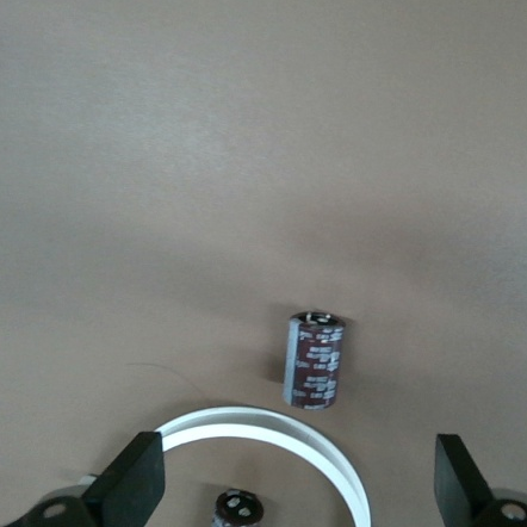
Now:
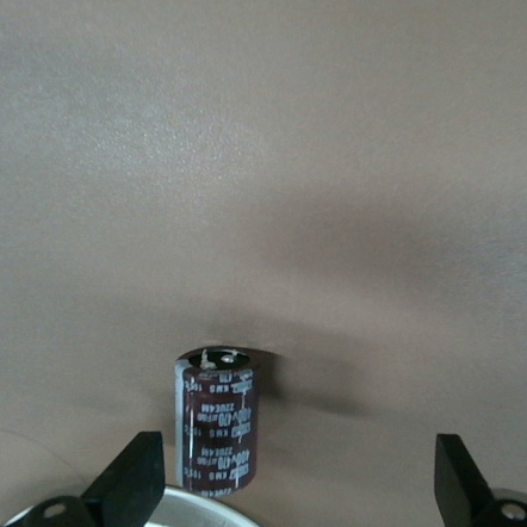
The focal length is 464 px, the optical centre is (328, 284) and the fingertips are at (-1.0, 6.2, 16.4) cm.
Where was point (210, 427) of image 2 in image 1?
[314, 362]
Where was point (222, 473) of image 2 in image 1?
[319, 394]
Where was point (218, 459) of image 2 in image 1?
[317, 384]
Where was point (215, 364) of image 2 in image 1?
[316, 322]
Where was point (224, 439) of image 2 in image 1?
[322, 371]
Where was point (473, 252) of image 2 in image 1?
[489, 254]
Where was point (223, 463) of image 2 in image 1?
[320, 387]
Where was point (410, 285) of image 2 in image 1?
[443, 276]
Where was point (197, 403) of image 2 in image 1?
[307, 346]
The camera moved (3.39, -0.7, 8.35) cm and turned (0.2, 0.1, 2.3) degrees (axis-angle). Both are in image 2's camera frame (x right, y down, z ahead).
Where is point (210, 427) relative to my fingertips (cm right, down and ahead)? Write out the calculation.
Same point in image 1: (314, 362)
Lens distortion: small
Corrected for the turn = (314, 362) rotated by (-0.2, -0.1, -2.3) degrees = (316, 364)
Shift in x = 316 − 210 = 106 px
Pixels from centre = 316 − 328 = -12 px
Depth = (focal length × move right − pixels from centre × move ahead) ÷ shift = (464 × 3.39 − (-12) × 8.35) ÷ 106 = (1572.96 − (-100.2)) ÷ 106 = 1673.16 ÷ 106 = 15.8 cm
Right of the camera = (x − centre x) × depth ÷ focal length = (210 − 328) × 15.8 ÷ 464 = -4.0 cm
Down from the camera = (y − centre y) × depth ÷ focal length = (427 − 284) × 15.8 ÷ 464 = 4.9 cm
Offset = (right, down, depth) − fingertips = (-4.0, 4.9, 15.8) − (-1.0, 6.2, 16.4) = (-3.0, -1.3, -0.6) cm
Between the fingers? maybe
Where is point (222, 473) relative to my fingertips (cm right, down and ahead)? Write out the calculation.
Same point in image 1: (319, 394)
Lens distortion: small
Corrected for the turn = (319, 394) rotated by (-0.2, -0.1, -2.3) degrees = (323, 396)
Shift in x = 323 − 222 = 101 px
Pixels from centre = 323 − 328 = -5 px
Depth = (focal length × move right − pixels from centre × move ahead) ÷ shift = (464 × 3.39 − (-5) × 8.35) ÷ 101 = (1572.96 − (-41.75)) ÷ 101 = 1614.71 ÷ 101 = 16.0 cm
Right of the camera = (x − centre x) × depth ÷ focal length = (222 − 328) × 16.0 ÷ 464 = -3.7 cm
Down from the camera = (y − centre y) × depth ÷ focal length = (473 − 284) × 16.0 ÷ 464 = 6.5 cm
Offset = (right, down, depth) − fingertips = (-3.7, 6.5, 16.0) − (-1.0, 6.2, 16.4) = (-2.7, 0.3, -0.4) cm
Between the fingers? maybe
